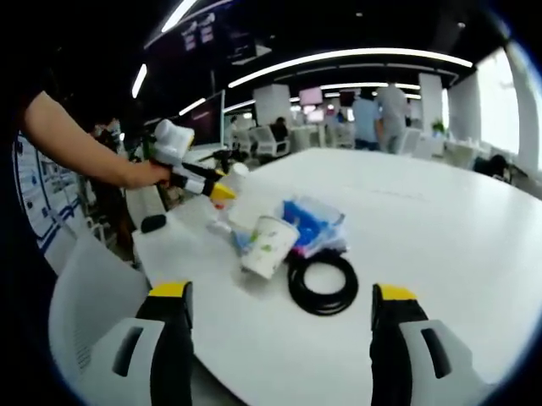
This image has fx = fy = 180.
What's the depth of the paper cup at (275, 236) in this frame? 24.6 centimetres
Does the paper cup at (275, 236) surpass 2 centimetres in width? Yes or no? yes
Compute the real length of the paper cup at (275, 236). 8.2 centimetres
